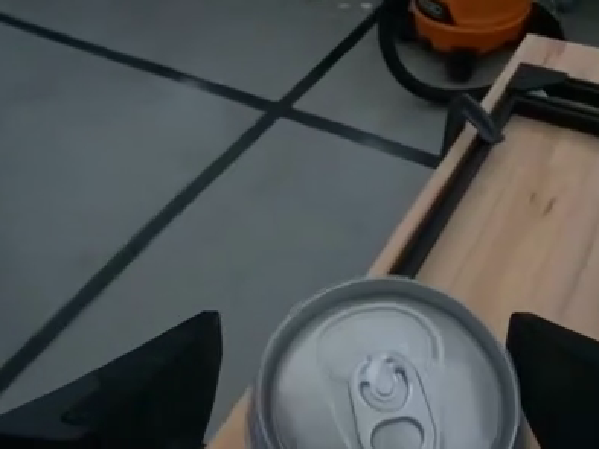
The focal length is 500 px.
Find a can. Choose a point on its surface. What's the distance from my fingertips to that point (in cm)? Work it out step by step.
Where the fingertips would meet: at (375, 340), depth ≈ 11.0 cm
Can: at (384, 434), depth ≈ 8.8 cm
Forward = object depth - fingertip depth = 8.8 - 11.0 = -2.2 cm
Right of the fingertips ≈ 0.0 cm
Down from the fingertips ≈ 1.3 cm
Straight-line distance = sqrt(forward^2 + right^2 + down^2) = sqrt((-2.2)^2 + 0.0^2 + 1.3^2) = 2.6 cm
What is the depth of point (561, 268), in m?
0.460
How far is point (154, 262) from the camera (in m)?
1.607
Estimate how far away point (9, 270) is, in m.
1.630
